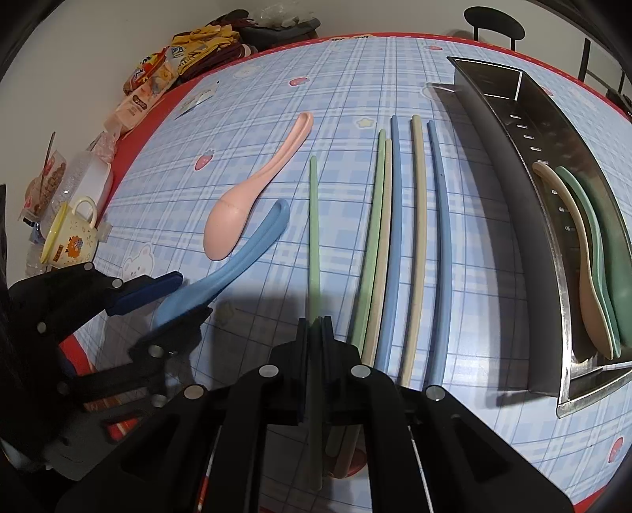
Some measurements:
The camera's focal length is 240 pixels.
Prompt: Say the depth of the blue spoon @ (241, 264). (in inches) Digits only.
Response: 6.2

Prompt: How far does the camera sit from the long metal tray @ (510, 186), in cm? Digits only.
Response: 11.2

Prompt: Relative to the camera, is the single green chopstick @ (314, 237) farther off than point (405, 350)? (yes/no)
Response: Yes

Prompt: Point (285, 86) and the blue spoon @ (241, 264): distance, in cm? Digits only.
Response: 25.0

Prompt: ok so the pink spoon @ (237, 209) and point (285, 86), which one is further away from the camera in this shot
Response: point (285, 86)

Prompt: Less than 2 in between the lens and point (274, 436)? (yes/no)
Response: No

